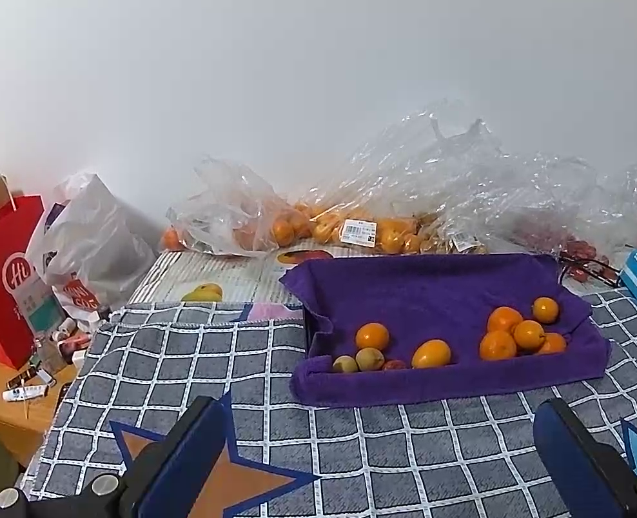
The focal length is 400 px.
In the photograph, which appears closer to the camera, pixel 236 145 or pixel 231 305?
pixel 231 305

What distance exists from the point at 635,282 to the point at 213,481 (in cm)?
60.5

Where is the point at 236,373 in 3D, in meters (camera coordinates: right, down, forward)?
(-0.087, 0.115, 0.392)

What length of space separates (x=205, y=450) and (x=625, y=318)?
1.825 feet

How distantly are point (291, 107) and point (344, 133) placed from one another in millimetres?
98

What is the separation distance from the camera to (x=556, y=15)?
485 millimetres

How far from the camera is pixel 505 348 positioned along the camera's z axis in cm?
35.9

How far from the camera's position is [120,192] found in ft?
2.321

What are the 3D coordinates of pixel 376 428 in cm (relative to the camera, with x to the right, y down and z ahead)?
(4.8, 15.0, 32.6)

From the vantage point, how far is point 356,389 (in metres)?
0.341

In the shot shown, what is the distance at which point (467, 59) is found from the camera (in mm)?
550

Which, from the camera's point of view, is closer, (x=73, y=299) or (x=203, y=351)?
(x=203, y=351)

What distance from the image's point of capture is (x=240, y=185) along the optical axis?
48.9cm

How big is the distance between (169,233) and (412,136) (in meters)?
0.400

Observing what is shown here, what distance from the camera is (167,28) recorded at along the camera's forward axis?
0.556 meters

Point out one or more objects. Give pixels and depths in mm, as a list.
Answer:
- orange star (219, 495): 268 mm
- purple tray (452, 383): 342 mm

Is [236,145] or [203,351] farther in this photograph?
[236,145]

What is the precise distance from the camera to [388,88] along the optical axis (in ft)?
1.929
